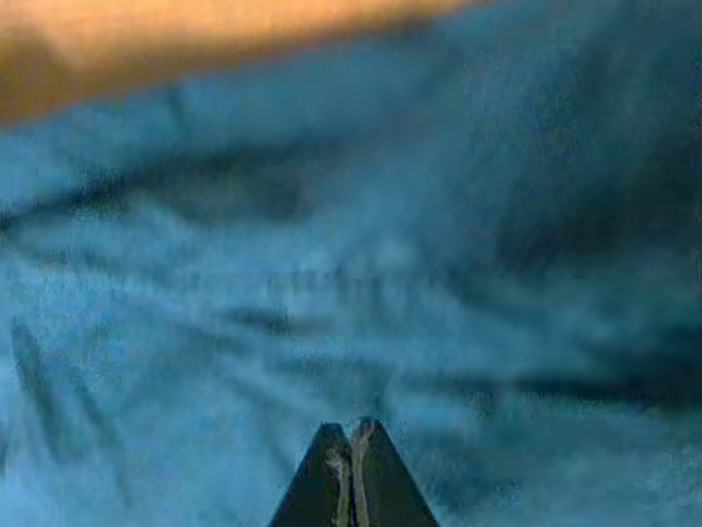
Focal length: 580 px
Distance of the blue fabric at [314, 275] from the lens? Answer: 194 mm
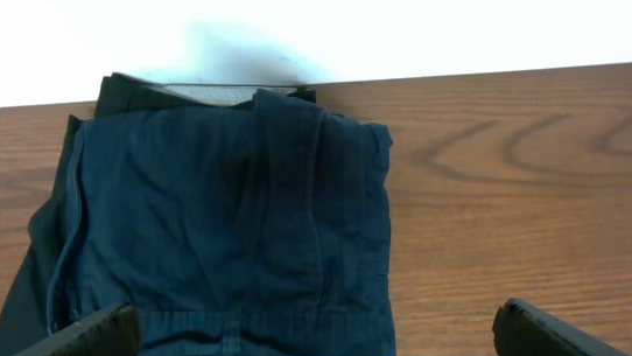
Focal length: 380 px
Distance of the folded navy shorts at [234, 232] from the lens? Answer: 284 mm
